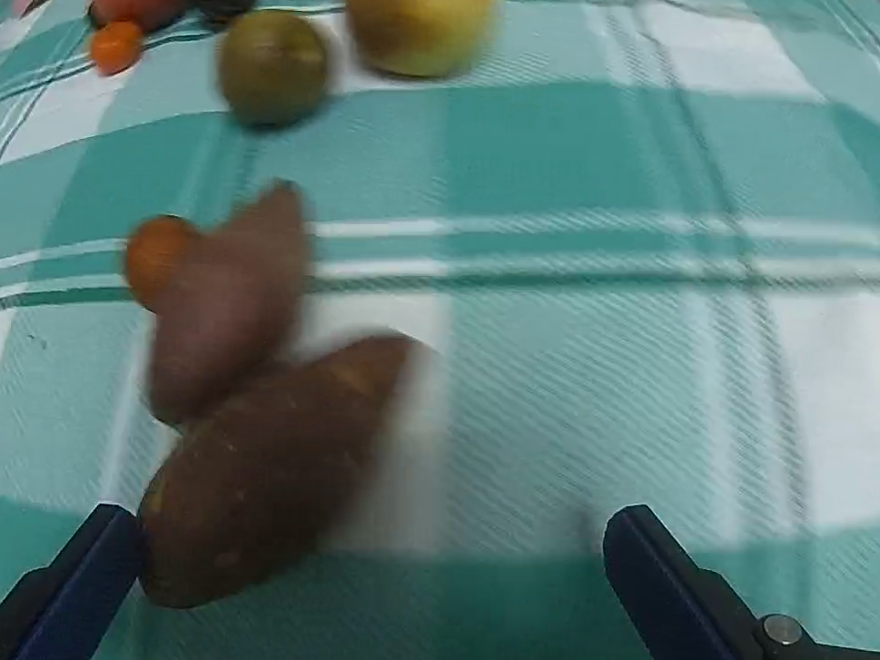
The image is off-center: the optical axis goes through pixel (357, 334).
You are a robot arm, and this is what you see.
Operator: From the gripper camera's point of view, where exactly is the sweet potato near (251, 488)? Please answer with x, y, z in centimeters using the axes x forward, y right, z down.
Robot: (11.3, -2.4, 2.9)
